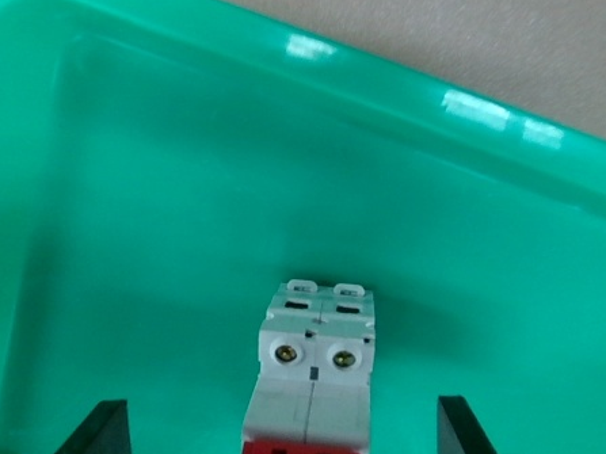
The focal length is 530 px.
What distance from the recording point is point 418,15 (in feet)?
0.548

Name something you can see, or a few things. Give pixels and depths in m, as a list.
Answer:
- circuit breaker (308, 431): 0.141 m

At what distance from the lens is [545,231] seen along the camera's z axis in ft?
0.596

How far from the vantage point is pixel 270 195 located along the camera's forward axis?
191 millimetres

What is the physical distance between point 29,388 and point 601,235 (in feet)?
0.782

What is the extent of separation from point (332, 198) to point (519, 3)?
3.46 inches

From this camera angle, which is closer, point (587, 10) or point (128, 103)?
point (587, 10)

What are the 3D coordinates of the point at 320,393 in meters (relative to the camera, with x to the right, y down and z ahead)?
(0.005, 0.049, 0.155)

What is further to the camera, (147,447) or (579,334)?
(147,447)

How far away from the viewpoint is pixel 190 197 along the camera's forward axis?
19.5 cm

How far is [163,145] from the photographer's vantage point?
0.625 feet

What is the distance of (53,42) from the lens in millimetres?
177

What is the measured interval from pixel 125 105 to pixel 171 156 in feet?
0.079

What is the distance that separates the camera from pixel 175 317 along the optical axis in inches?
8.31

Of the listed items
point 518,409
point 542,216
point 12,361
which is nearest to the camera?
point 542,216

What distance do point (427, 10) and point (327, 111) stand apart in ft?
0.151

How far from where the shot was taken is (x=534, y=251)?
0.604 ft

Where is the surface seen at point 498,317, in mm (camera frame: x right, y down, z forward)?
(73, 34, 193)
